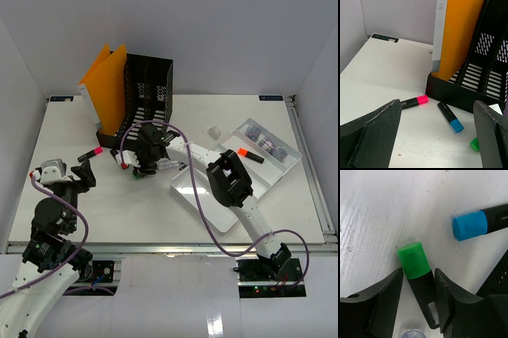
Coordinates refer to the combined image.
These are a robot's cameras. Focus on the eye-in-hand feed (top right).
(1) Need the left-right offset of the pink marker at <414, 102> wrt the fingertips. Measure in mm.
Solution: left by 78 mm
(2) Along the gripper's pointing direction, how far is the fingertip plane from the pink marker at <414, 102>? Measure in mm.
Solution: 184 mm
